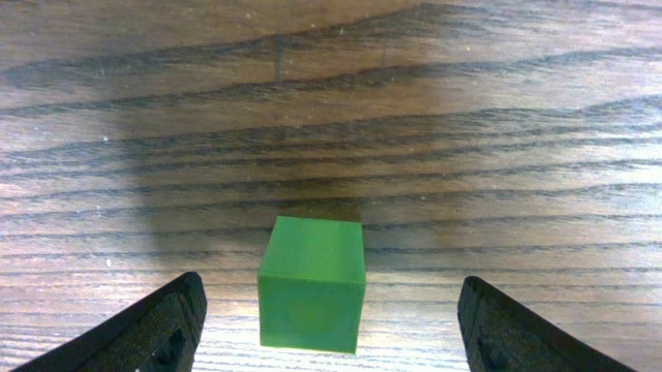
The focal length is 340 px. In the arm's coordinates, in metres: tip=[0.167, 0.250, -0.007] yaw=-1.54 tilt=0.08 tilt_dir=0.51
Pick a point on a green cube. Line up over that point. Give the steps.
Green cube: pixel (311, 284)
Spot straight below the gripper: (330, 293)
Offset right in the image ≈ -0.005 m
Offset up in the image ≈ 0.015 m
Image right, in the arm's axes = (cos(yaw), sin(yaw)) = (cos(-1.54), sin(-1.54)) = (0.031, -1.000)
Image up, in the arm's axes = (-sin(yaw), cos(yaw)) = (1.000, 0.031)
Move = offset right * image right + offset up * image up = -0.005 * (0.031, -1.000) + 0.015 * (1.000, 0.031) = (0.015, 0.005) m
New position = tip + move = (0.167, 0.250) + (0.015, 0.005) = (0.182, 0.255) m
Length of the move = sqrt(0.015^2 + 0.005^2) = 0.016 m
Lined up already (within 0.02 m)? 0.016 < 0.02, so yes
